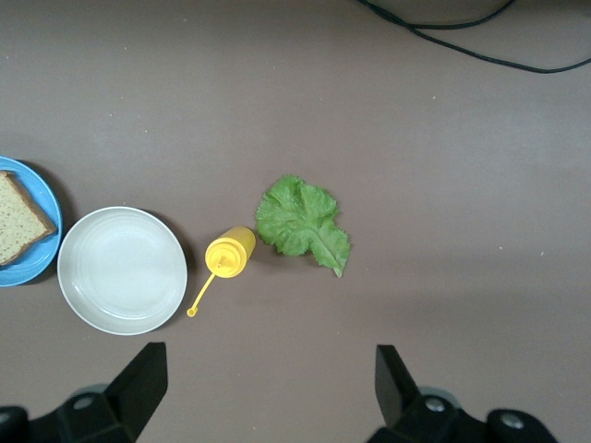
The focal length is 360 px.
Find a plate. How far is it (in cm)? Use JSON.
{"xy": [122, 263], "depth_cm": 55.3}
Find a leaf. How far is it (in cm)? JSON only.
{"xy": [296, 212], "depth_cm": 53.4}
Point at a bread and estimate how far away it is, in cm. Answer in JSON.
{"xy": [25, 223], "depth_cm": 52.9}
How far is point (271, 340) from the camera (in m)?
0.569
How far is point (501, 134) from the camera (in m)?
0.529
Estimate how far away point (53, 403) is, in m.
0.587
